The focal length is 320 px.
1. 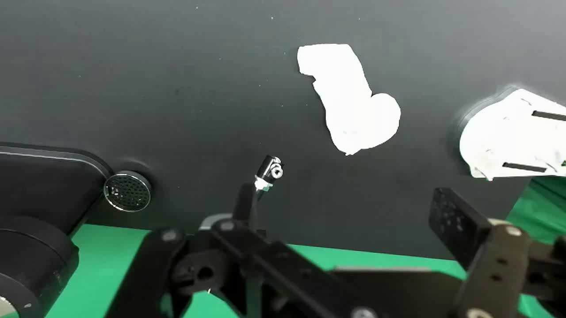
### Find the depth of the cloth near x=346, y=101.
604mm

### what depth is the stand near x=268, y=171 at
493mm

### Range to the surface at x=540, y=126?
619mm

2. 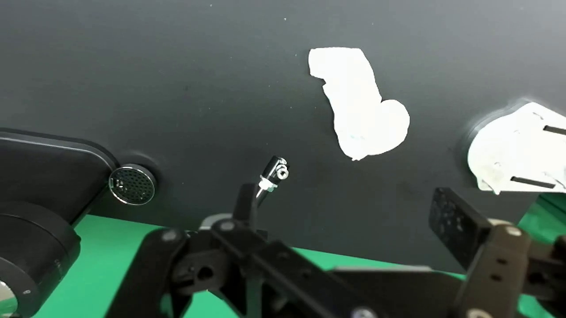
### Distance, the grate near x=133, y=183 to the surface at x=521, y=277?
669mm

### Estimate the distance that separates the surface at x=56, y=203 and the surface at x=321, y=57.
496mm

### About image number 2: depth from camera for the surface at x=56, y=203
523mm

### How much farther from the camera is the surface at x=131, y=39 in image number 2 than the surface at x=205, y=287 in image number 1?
433mm

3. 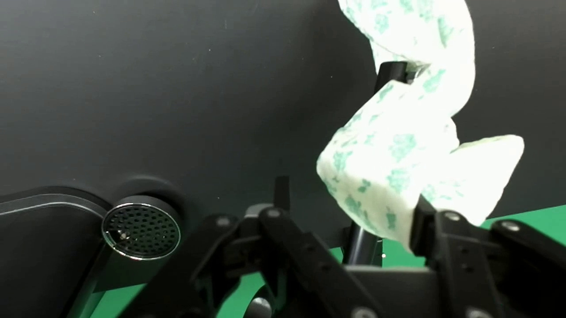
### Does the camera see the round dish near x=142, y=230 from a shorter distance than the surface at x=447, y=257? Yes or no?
no

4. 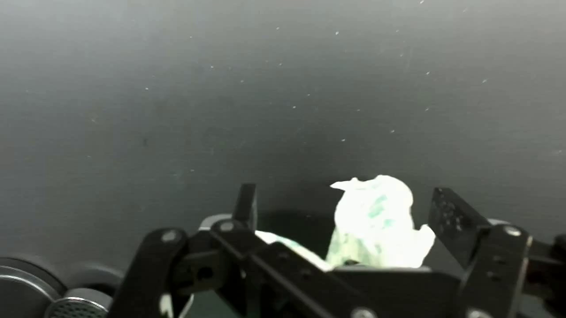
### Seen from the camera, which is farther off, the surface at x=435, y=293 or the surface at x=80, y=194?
the surface at x=80, y=194

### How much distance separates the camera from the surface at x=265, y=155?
316mm

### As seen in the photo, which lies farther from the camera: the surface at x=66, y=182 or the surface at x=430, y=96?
the surface at x=66, y=182

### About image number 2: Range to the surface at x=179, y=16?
531mm

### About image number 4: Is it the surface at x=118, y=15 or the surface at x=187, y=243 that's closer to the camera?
the surface at x=187, y=243

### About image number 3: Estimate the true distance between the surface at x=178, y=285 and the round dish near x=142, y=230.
339mm

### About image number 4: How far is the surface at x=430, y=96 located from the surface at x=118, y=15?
280mm

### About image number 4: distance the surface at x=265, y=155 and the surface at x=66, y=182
213mm

